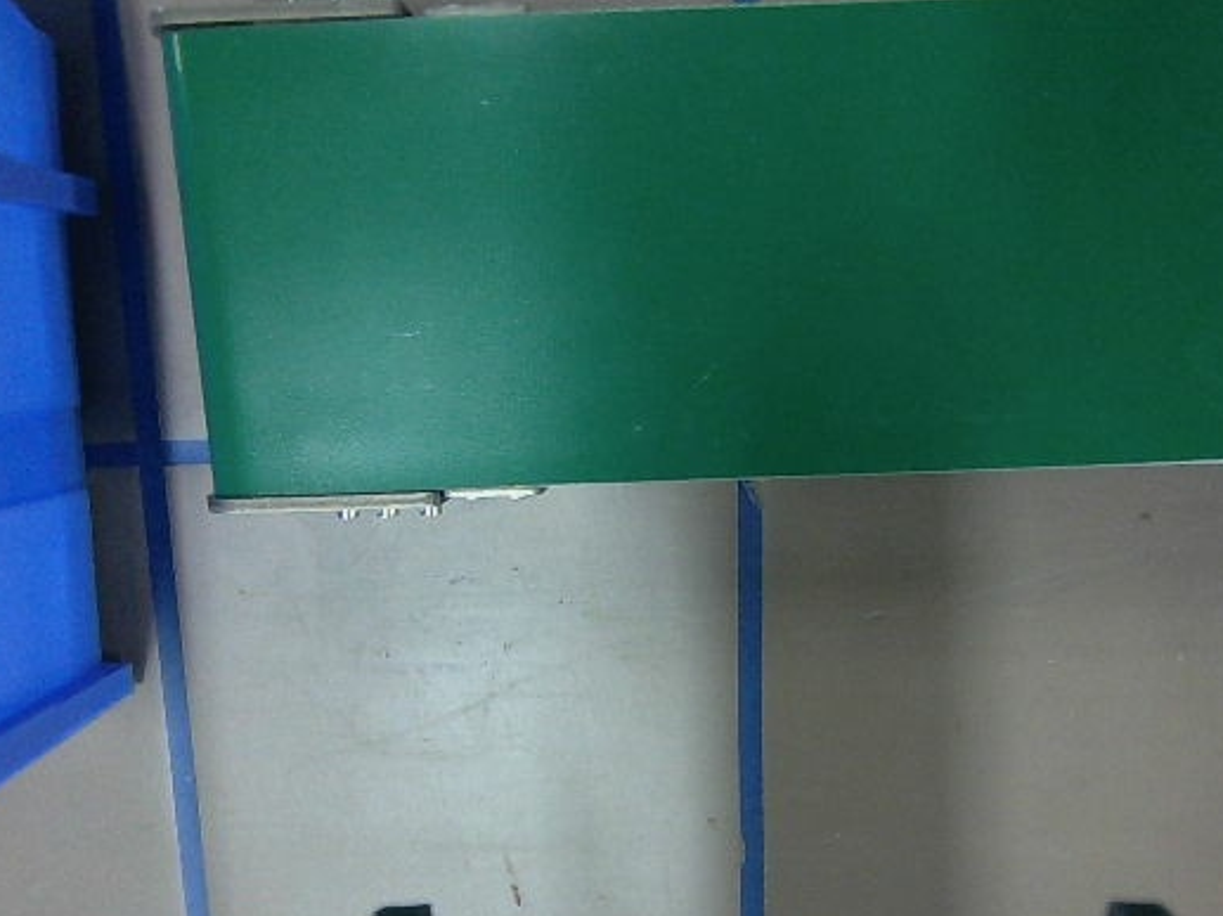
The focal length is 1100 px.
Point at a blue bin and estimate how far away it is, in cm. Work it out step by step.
Pixel: (22, 680)
Endpoints: (31, 27), (31, 760)
Size in pixels = 760 - 27 = 733 px
True size ≈ 25.8 cm
Distance = focal length * true size / size in pixels = 1100 * 25.8 / 733 = 38.7 cm
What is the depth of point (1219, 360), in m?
0.368
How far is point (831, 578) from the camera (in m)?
0.451
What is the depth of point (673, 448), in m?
0.369
